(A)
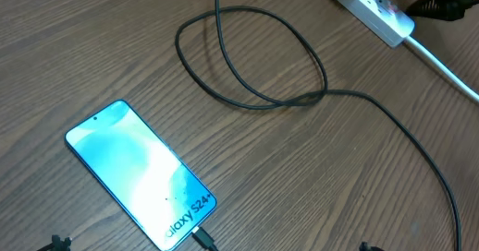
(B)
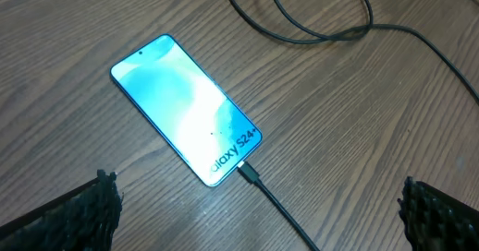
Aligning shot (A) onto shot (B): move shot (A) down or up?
up
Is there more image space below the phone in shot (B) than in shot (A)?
yes
